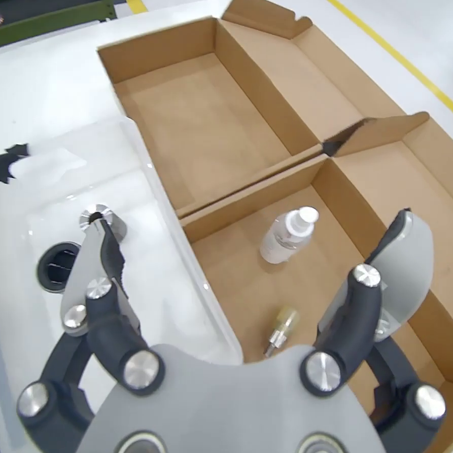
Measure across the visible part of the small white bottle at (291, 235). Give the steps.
True span ≈ 3.8 cm
Opposite edges: (275, 219), (303, 247)
Span in the image = √((303 - 275)² + (247 - 219)²) = 40 px
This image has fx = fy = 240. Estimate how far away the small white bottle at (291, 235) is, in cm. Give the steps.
Distance = focal length × true span / span in the image = 240 × 3.8 / 40 = 22.8 cm
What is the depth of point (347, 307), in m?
0.08
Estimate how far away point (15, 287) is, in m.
0.26
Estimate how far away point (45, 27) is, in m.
0.72
